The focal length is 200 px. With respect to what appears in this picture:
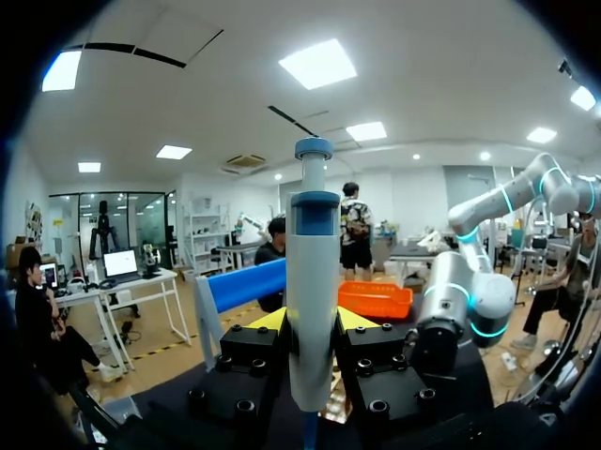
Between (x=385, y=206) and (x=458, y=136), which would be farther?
(x=385, y=206)

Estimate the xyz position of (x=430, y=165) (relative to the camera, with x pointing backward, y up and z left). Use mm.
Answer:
(-4454, 1875, -3262)

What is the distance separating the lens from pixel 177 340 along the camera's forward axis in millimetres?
1516

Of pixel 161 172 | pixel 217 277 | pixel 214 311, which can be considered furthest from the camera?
pixel 161 172

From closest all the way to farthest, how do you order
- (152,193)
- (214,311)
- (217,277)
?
(214,311), (217,277), (152,193)

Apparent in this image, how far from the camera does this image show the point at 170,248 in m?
4.765

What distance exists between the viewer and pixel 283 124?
104.77 inches

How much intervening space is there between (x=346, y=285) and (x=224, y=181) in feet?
16.952

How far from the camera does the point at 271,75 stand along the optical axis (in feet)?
5.004

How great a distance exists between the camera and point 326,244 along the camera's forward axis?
7.9 centimetres

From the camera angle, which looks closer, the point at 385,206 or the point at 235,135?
the point at 235,135

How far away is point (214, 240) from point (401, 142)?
4.900 meters

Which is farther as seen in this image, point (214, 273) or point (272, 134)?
point (214, 273)

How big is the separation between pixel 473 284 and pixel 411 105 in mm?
2752

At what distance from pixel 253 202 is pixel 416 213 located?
4729mm

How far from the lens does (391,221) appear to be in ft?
16.603

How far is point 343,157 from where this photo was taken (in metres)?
4.182

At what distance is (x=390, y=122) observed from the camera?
2.588 meters

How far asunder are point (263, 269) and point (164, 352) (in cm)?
186.3

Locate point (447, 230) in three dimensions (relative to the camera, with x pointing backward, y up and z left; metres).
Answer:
(-4.430, 0.119, -3.680)

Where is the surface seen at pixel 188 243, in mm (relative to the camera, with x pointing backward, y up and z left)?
(-4108, -207, 2888)

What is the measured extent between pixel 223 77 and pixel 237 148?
2.029 m

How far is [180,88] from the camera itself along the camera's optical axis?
53.25 inches
